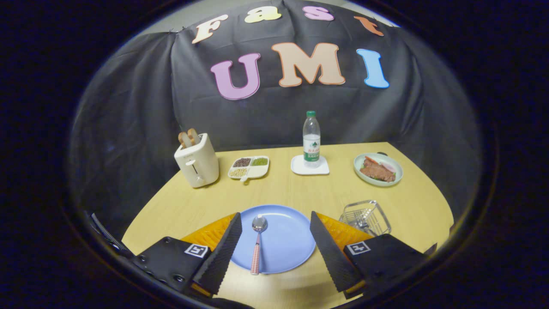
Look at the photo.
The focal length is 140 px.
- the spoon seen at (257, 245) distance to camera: 9.6 in
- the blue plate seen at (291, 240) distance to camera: 10.0 in
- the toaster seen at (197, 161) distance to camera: 16.6 in
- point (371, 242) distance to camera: 2.4 in
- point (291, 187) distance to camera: 16.9 in
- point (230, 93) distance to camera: 25.6 in
